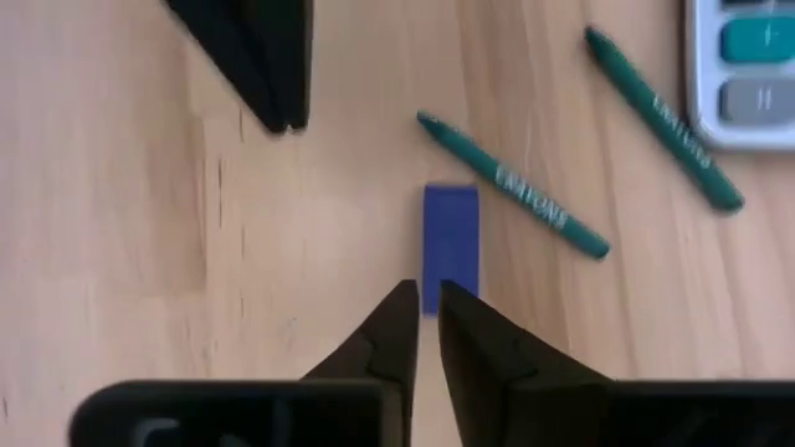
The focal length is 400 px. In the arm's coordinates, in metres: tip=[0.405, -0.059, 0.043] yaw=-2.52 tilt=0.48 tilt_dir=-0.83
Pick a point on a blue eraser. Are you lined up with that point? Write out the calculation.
Blue eraser: pixel (451, 227)
Spot straight below the gripper: (431, 289)
Error right in the picture ≈ 0.007 m
Error up in the picture ≈ 0.023 m
Picture right, in the arm's axes = (cos(yaw), sin(yaw)) = (cos(-2.52), sin(-2.52)) = (-0.813, -0.582)
Picture up, in the arm's axes = (-sin(yaw), cos(yaw)) = (0.582, -0.813)
Move = error right · picture right + error up · picture up = 0.007 · (-0.813, -0.582) + 0.023 · (0.582, -0.813) = (0.008, -0.023) m
Target = tip + move = (0.405, -0.059) + (0.008, -0.023) = (0.413, -0.082) m
Length of the move = √(0.008² + (-0.023)²) = 0.024 m
Lined up (within 0.02 m)? 0.024 ≥ 0.02, so no
